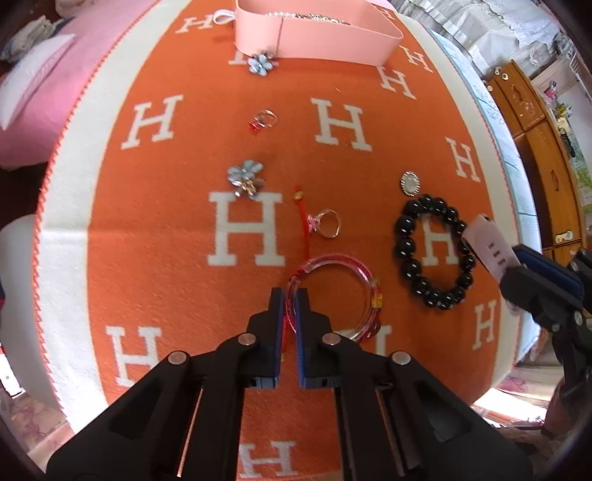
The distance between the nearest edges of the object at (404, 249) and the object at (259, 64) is 15.1 centimeters.
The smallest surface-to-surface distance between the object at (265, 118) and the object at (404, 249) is 10.8 centimeters.
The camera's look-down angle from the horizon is 76°.
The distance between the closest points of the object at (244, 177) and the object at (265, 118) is 3.6 centimeters.
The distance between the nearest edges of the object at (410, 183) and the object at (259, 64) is 13.8 centimeters.
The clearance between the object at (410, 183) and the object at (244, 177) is 10.3 centimeters.
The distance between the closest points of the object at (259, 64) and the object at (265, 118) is 4.1 centimeters.
